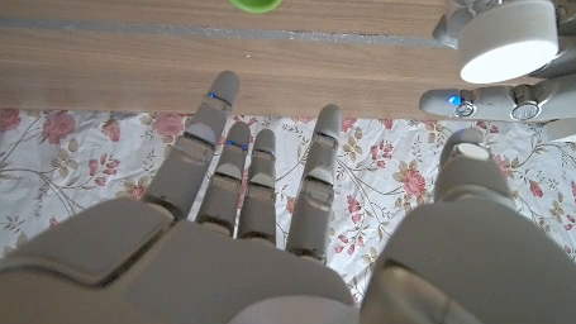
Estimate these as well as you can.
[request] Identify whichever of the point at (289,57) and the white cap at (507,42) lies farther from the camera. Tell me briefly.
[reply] The point at (289,57) is the more distant one.
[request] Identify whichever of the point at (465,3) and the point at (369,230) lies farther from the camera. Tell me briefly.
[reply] The point at (369,230) is the more distant one.
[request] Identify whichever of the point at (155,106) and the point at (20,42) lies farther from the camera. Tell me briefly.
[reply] The point at (155,106) is the more distant one.
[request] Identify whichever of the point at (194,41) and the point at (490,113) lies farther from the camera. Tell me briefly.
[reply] The point at (194,41) is the more distant one.
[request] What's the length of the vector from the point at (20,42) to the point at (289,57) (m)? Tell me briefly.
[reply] Around 0.331 m, point to point.
